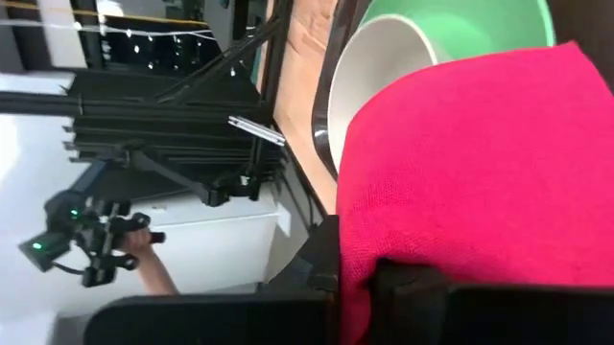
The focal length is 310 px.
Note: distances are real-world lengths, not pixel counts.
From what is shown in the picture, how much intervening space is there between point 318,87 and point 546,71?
1.335 ft

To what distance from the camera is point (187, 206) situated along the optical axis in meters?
3.20

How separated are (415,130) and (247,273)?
3.98 m

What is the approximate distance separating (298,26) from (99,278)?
59.3cm

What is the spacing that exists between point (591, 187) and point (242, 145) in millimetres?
3082

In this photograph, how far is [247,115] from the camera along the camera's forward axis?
2.540ft

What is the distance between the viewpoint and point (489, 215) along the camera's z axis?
8.7 centimetres

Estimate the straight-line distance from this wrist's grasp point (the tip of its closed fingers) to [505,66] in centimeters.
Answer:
9.4

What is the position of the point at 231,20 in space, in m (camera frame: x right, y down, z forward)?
(-0.249, -0.470, 0.949)

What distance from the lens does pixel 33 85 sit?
279.9cm

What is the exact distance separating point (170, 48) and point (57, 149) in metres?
1.44

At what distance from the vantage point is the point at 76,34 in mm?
2950

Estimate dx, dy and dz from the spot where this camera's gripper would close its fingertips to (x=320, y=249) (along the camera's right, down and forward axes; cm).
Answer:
(-0.8, 0.0, -3.3)

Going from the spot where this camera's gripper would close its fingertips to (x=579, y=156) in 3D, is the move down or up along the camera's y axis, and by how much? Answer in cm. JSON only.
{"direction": "up", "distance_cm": 2.4}

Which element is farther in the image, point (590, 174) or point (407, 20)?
point (407, 20)

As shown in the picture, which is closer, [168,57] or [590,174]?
[590,174]

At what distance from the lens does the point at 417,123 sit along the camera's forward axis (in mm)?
105

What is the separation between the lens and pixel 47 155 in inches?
104.64

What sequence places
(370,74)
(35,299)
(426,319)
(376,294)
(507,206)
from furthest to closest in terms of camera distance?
(35,299), (370,74), (507,206), (376,294), (426,319)

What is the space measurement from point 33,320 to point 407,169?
14.882 ft

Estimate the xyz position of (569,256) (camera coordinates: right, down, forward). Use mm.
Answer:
(71, 23, 84)

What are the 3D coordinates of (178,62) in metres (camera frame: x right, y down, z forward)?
(-1.416, -1.172, 3.267)

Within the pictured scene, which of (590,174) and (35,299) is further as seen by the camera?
(35,299)

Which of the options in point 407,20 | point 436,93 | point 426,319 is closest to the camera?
point 426,319

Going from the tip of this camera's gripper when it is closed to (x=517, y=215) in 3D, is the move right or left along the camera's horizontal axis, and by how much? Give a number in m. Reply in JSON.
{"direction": "right", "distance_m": 0.048}

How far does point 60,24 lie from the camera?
2.86m

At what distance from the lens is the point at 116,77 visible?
2.69 meters
